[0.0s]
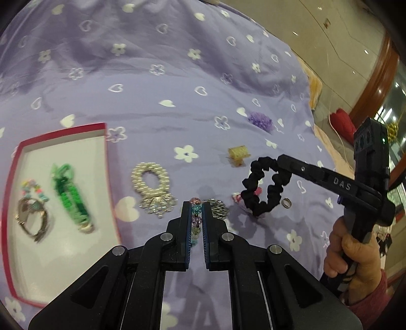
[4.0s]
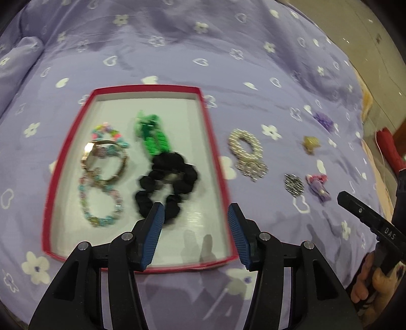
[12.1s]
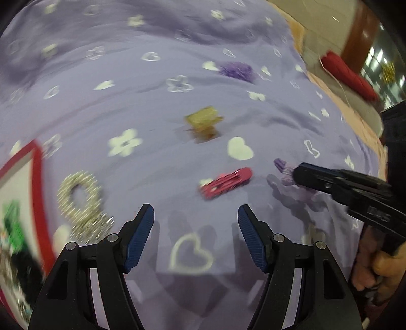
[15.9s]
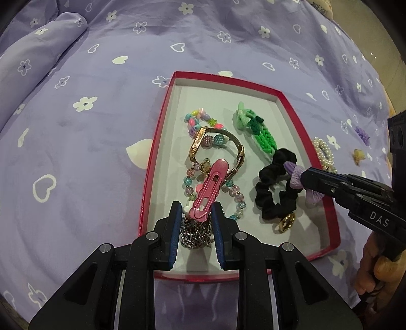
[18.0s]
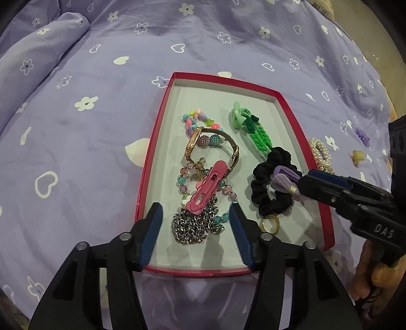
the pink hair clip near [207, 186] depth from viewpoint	0.146 metres
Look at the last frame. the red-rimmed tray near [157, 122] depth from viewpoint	0.172 metres
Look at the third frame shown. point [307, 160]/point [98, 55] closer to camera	point [307, 160]
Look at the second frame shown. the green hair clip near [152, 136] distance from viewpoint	0.202 metres
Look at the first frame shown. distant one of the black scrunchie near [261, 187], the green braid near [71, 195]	the black scrunchie
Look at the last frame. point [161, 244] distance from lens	0.128 metres
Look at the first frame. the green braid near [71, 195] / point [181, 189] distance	0.167 metres
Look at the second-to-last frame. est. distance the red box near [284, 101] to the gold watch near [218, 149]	0.183 metres
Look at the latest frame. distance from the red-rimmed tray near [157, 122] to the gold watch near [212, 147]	0.073 metres
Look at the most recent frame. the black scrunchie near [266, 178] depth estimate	0.159 metres
